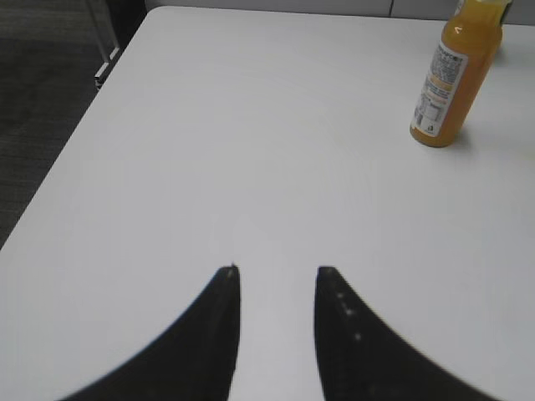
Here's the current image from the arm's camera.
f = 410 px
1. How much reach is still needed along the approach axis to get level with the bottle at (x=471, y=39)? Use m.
roughly 0.299 metres
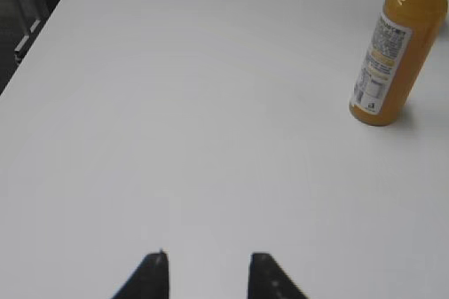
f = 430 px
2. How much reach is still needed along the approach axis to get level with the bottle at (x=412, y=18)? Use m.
roughly 0.300 metres
